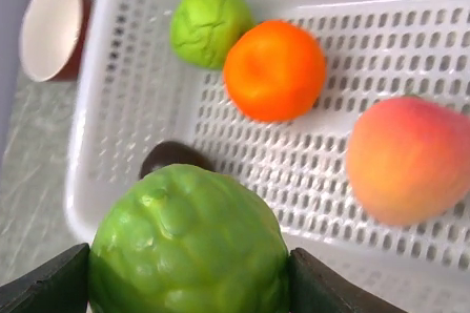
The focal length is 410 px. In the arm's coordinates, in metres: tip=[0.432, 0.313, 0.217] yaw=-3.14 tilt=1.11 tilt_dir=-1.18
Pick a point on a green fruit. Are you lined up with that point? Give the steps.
Green fruit: pixel (189, 271)
Going straight down, the gripper lands at: (187, 256)
Offset right in the image ≈ 0.020 m
Offset up in the image ≈ -0.003 m
Image right, in the arm's axes = (cos(yaw), sin(yaw)) = (cos(-3.14), sin(-3.14)) = (-1.000, -0.002)
Image up, in the arm's axes = (-sin(yaw), cos(yaw)) = (0.002, -1.000)
Move = offset right × image right + offset up × image up = 0.020 × (-1.000, -0.002) + (-0.003) × (0.002, -1.000) = (-0.020, 0.003) m
New position = tip + move = (0.432, 0.313) + (-0.020, 0.003) = (0.412, 0.316) m
Length of the move = √((-0.020)² + 0.003²) = 0.02022 m
Lined up (within 0.02 m)? 0.02022 ≥ 0.02, so no
